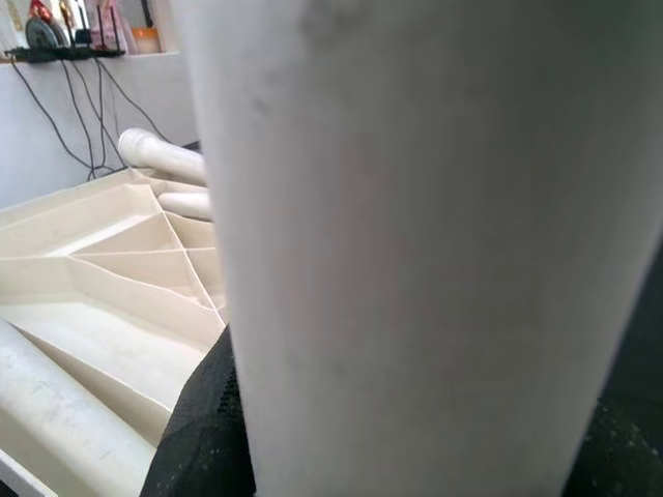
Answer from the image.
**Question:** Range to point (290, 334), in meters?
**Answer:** 0.050 meters.

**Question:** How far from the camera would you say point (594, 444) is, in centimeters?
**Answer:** 6.3 centimeters.

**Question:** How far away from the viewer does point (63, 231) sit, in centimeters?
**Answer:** 32.0 centimeters.

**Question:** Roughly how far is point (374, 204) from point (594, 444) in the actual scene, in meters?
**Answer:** 0.054 meters.

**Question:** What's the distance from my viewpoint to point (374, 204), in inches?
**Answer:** 1.6 inches.

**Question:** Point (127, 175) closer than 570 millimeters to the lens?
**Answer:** Yes.

